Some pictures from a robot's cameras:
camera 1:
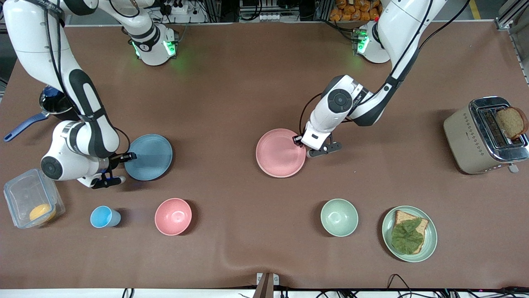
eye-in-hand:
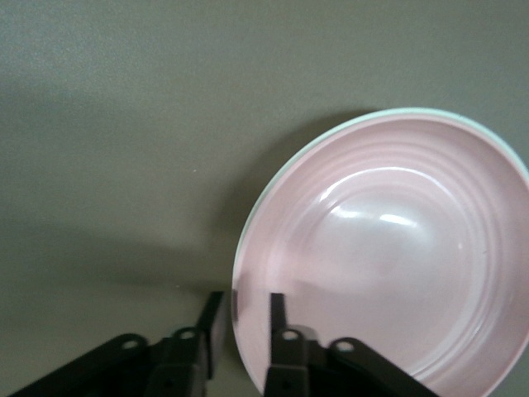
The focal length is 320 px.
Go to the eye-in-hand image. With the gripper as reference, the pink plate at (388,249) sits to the right.
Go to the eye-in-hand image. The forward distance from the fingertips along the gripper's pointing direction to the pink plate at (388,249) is 3.6 centimeters.
